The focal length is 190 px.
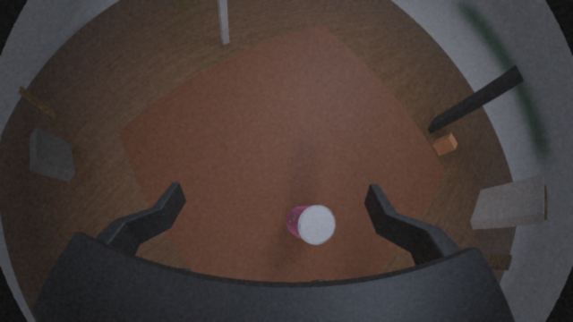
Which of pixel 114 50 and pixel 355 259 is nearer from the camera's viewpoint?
pixel 355 259

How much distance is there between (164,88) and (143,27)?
128.3 centimetres

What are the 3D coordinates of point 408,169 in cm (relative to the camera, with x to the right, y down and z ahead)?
(37.1, 2.6, 49.3)

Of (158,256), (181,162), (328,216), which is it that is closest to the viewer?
(328,216)

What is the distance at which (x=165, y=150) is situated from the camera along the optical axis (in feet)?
1.286

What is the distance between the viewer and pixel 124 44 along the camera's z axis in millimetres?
1354

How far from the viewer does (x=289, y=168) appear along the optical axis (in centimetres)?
43.3

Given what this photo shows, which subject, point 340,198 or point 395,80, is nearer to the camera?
point 340,198

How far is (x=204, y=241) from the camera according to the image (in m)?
0.359

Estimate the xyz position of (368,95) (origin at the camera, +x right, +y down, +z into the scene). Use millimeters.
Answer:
(258, -207, 534)

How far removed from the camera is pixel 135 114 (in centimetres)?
121.0

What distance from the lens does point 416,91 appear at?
182.0cm

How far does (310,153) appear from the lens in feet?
1.478

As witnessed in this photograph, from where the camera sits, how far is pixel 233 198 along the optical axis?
0.395 m

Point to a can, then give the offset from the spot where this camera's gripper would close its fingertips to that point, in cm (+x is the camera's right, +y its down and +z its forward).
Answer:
[312,224], offset (4.9, 8.2, 19.0)

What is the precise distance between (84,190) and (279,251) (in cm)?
183.1

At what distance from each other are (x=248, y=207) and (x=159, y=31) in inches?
92.01

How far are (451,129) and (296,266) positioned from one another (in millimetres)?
2679
